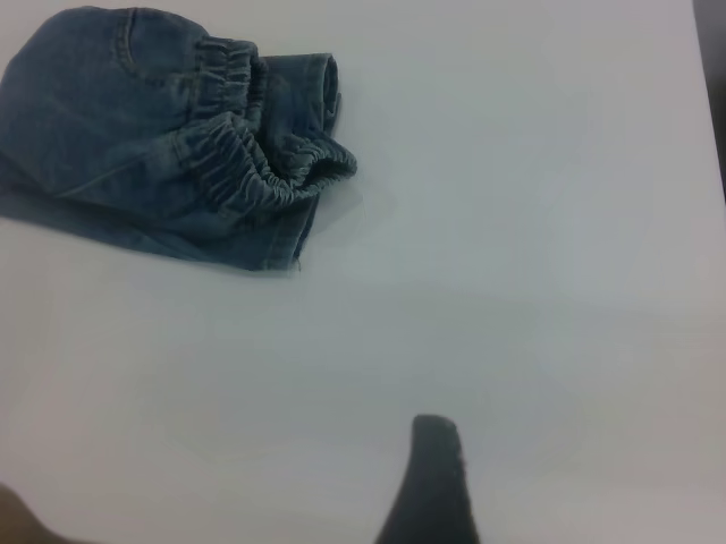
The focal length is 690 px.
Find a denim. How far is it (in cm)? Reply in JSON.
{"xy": [160, 138], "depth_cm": 43.5}
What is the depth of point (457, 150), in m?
0.553
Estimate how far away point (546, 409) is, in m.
0.434
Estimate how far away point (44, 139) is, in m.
0.472
